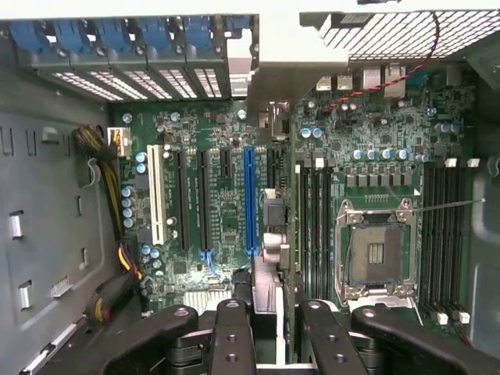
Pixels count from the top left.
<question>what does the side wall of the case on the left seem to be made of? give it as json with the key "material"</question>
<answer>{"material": "metal"}</answer>
<question>The cpu socket @ 376,254: how wide? Roughly is fine.</question>
<answer>77 mm</answer>
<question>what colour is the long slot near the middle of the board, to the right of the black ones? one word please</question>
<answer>blue</answer>
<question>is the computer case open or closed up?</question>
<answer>the computer case is open, with the circuit board showing.</answer>
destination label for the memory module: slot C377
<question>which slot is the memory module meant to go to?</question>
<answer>the memory module should go to slot C377.</answer>
